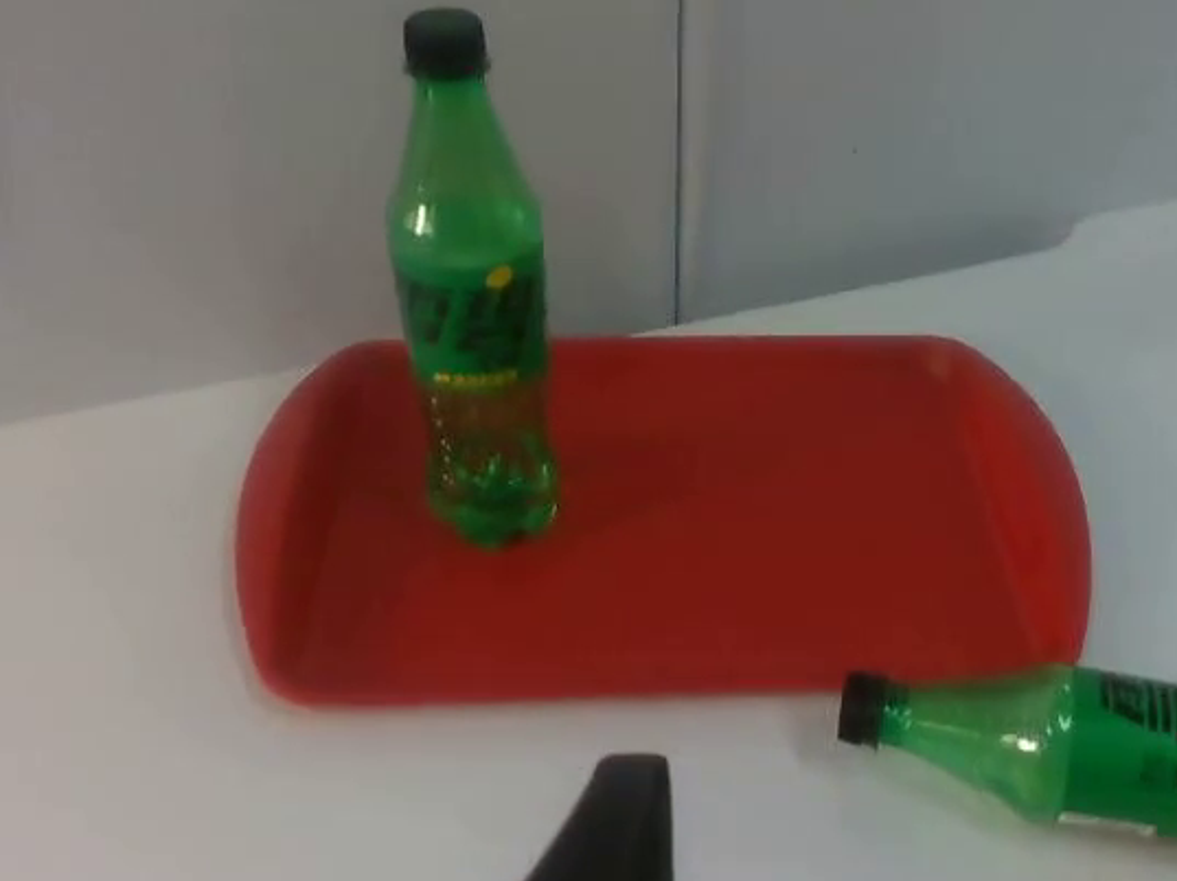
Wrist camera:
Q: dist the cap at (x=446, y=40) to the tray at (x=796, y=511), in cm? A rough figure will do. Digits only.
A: 27
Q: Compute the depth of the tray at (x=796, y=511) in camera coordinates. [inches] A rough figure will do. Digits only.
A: 25
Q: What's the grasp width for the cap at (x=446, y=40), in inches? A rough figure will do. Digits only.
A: 1
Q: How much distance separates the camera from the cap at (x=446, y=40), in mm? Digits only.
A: 485
